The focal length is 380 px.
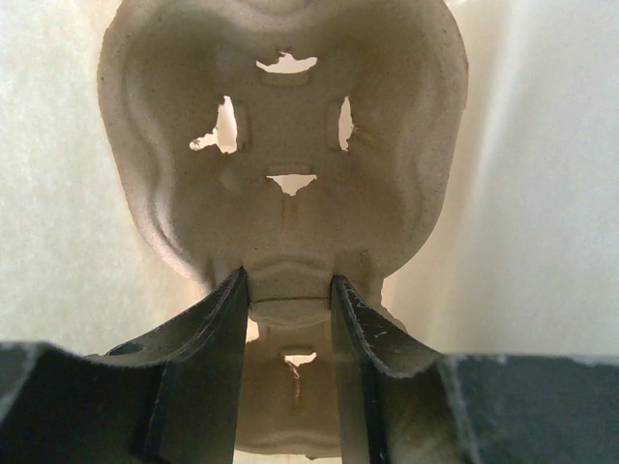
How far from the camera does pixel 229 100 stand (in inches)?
5.44

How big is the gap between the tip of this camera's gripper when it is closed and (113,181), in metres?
0.129

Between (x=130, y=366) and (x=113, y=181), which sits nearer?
(x=130, y=366)

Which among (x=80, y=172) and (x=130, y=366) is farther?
(x=80, y=172)

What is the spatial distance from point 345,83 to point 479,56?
10.8 cm

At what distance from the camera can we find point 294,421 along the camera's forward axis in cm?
15.0

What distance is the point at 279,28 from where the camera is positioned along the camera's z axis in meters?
0.108

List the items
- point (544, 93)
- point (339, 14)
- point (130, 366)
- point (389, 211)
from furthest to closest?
point (544, 93)
point (389, 211)
point (339, 14)
point (130, 366)

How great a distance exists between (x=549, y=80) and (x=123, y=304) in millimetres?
265

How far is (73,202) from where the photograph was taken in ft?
0.694

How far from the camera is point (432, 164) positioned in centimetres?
12.3

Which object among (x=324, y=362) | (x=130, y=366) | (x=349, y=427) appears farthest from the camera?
(x=324, y=362)

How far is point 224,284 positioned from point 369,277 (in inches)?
2.08

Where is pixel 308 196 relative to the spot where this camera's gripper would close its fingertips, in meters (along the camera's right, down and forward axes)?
(0.006, -0.033, 0.002)

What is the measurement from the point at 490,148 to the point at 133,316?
23.3cm

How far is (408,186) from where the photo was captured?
0.127 meters

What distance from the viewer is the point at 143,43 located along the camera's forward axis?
107 millimetres

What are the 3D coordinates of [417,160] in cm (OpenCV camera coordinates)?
(3.6, -2.4, 12.4)

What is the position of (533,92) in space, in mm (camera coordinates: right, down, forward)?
(115, -73, 191)

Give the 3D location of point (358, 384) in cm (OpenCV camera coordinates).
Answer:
(0.9, 2.8, 7.1)

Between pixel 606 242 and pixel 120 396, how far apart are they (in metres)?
0.240

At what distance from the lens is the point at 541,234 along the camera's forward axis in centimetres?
21.7

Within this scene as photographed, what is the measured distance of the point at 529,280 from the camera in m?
0.231

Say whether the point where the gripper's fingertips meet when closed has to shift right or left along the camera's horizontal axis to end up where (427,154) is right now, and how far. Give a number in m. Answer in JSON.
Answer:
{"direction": "right", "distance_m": 0.045}

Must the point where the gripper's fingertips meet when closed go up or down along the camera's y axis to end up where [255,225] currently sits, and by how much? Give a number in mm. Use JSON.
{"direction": "up", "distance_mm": 21}

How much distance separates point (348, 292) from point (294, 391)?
6.3 centimetres

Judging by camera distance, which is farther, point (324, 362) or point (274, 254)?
point (324, 362)
